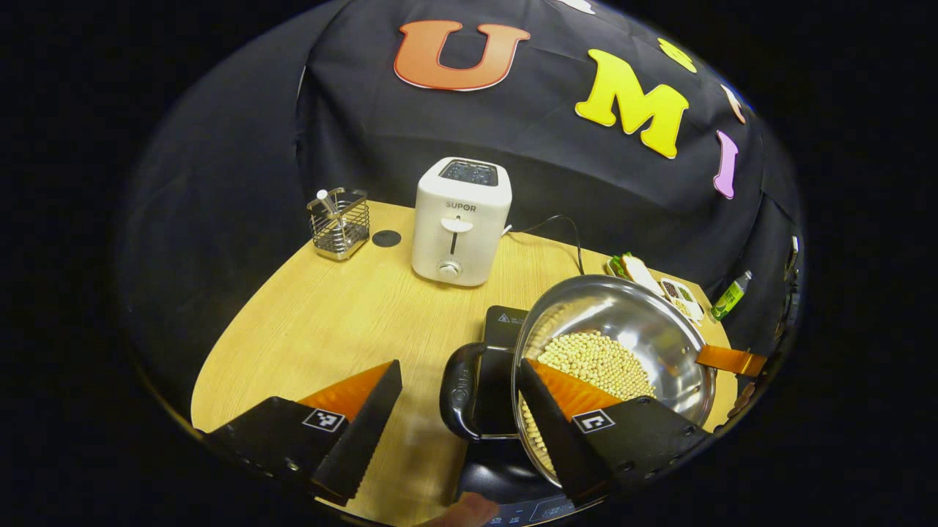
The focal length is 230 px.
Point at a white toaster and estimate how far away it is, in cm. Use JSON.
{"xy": [464, 187], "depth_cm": 25.9}
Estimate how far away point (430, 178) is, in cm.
26.5
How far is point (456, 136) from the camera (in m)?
0.453
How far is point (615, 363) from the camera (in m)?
0.206
